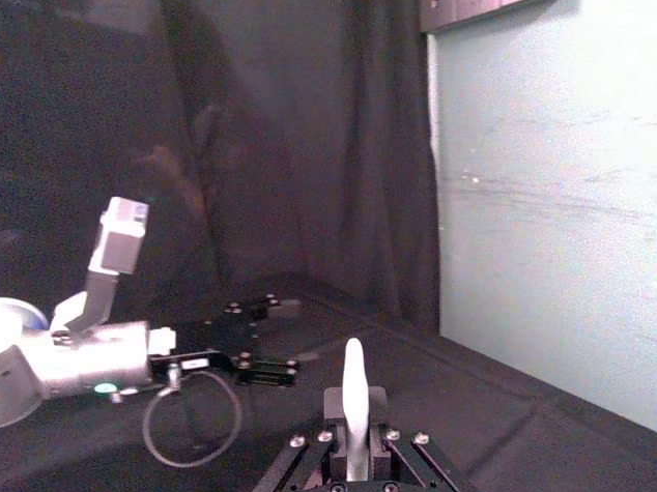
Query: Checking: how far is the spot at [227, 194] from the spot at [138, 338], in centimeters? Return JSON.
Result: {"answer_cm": 49.1}
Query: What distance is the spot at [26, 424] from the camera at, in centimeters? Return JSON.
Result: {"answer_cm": 49.0}
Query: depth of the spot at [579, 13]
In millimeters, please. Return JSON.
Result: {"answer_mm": 620}
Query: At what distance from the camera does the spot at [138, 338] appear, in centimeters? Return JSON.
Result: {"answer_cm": 35.9}
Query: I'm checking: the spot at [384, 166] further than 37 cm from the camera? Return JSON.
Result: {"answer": true}
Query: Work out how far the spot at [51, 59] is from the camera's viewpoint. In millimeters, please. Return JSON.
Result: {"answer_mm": 626}
